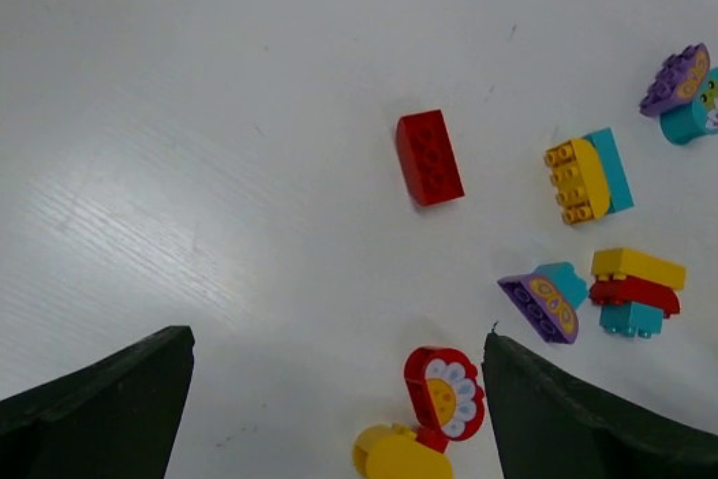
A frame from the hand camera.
If a spotlight crossed the photo starting at the left edge, would it light the yellow brick at column 612, row 264 after or before lighting the centre? -> After
If objects were handed over in order from the top of the image to the bottom, which of the purple brick at column 676, row 83 or the yellow brick at column 612, row 264 would be handed over last? -> The yellow brick
Where, left or right, would the purple brick at column 676, row 83 be in a top-bottom flipped copy of the picture? -> Right
